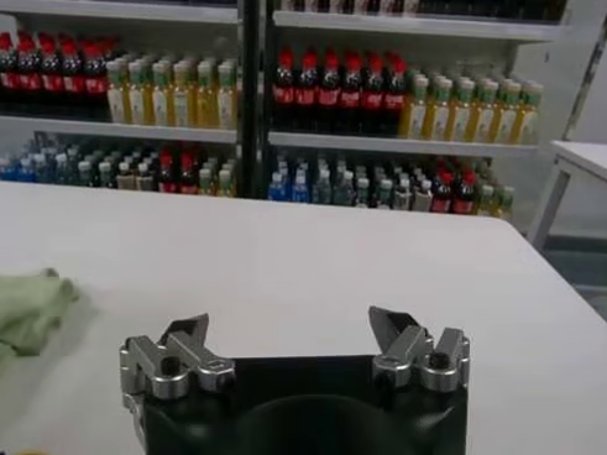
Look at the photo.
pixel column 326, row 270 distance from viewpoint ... 527 mm
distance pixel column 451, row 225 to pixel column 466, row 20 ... 888 mm
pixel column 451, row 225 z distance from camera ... 670 mm
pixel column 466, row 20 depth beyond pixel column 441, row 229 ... 598 mm
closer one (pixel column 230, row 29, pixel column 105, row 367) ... pixel column 105, row 367
